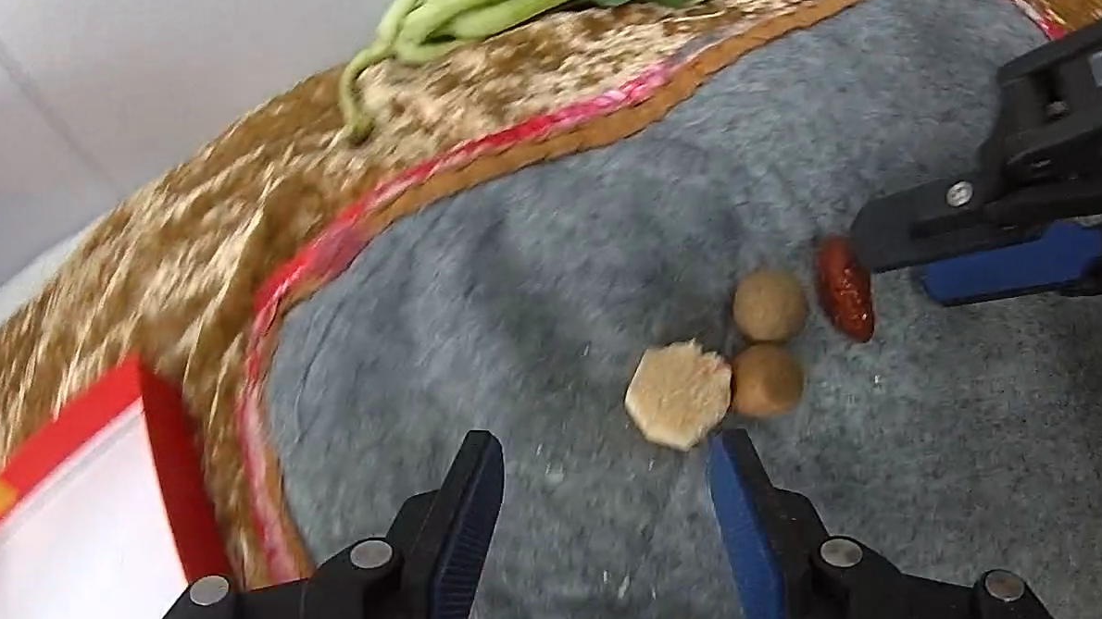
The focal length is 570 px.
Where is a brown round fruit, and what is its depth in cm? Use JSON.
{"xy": [764, 372], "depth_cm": 14.9}
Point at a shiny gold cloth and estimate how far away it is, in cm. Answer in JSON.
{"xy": [162, 284], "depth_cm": 20.2}
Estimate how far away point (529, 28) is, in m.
0.256
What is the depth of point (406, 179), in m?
0.195
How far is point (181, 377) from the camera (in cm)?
18.0
